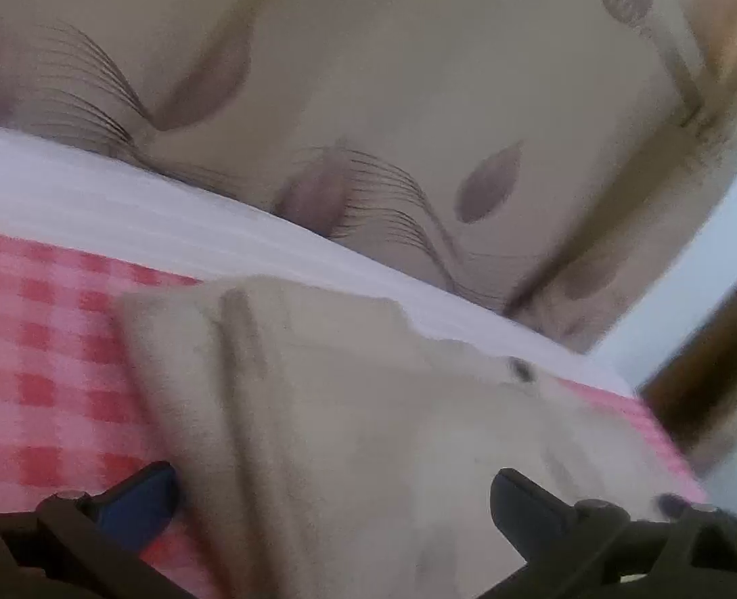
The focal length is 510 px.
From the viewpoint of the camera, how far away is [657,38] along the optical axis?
0.379m

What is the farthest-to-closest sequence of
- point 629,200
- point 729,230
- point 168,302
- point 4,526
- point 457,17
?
point 729,230 > point 629,200 > point 457,17 > point 168,302 > point 4,526

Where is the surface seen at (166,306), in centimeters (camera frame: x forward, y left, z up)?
(17.2, 7.2, -0.1)

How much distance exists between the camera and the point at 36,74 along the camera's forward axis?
230 mm

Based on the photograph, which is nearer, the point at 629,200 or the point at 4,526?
the point at 4,526

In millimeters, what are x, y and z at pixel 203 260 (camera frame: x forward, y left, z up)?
(261, 87, 22)

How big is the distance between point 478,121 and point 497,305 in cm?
23.1

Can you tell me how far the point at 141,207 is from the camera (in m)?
0.261

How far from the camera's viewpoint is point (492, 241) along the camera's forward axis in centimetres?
48.8

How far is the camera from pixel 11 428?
0.390 ft

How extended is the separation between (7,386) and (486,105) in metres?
0.371

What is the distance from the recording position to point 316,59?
0.978 ft

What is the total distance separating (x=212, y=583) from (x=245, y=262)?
0.637ft

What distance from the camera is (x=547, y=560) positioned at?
2.90 inches

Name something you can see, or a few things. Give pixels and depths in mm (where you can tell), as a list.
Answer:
- small dark button [521, 369]: 426 mm
- ribbed band [243, 415]

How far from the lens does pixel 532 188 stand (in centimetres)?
46.1

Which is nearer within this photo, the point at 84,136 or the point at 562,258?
the point at 84,136

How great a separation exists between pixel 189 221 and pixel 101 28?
13.2cm
